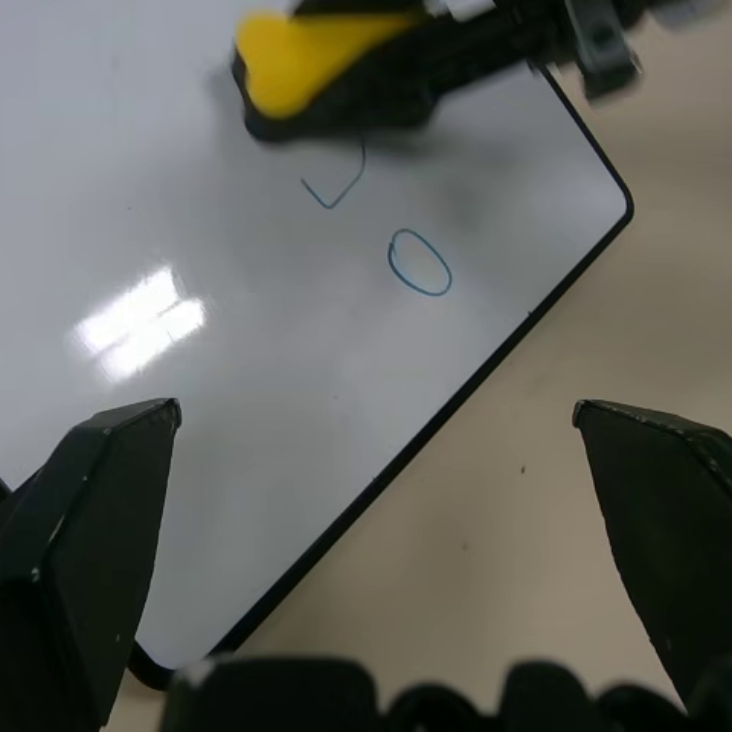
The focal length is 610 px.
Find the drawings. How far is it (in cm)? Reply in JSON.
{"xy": [421, 263], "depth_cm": 21.4}
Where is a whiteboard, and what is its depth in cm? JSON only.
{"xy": [73, 182], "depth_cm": 16.2}
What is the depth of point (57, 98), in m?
0.165
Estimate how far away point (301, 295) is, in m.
0.187
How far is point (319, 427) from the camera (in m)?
0.179
